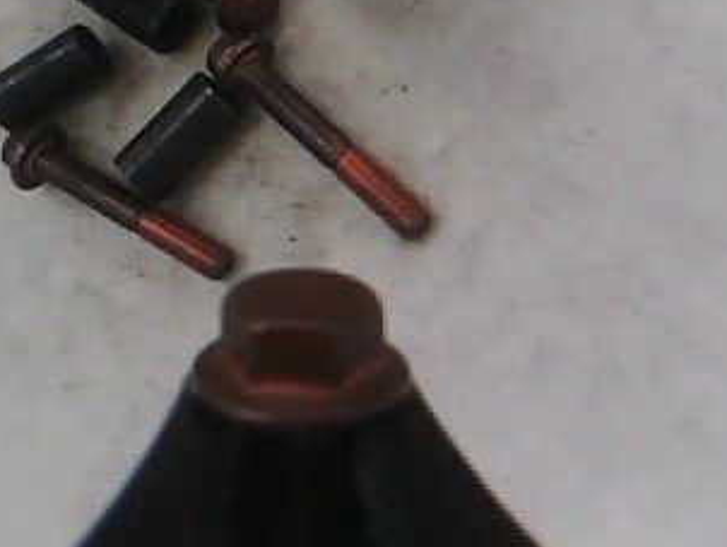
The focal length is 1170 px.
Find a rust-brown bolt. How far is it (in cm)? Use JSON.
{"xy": [241, 59], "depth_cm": 30.9}
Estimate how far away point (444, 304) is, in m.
0.288
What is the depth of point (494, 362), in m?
0.281
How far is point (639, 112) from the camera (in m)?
0.282
